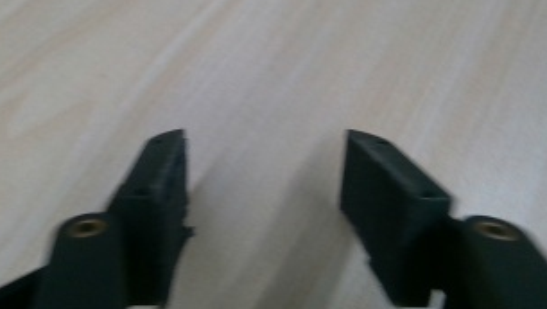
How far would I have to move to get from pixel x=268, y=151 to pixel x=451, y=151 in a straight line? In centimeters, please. Just about 5.8 cm.
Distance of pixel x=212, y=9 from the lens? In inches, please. That's 5.8 in.
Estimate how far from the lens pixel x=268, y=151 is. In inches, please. 4.9 in.
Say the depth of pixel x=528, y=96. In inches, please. Pixel x=528, y=96 sits about 5.5 in away.
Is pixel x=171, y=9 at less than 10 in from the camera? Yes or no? Yes.
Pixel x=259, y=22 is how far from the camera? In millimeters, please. Estimated at 145 mm.
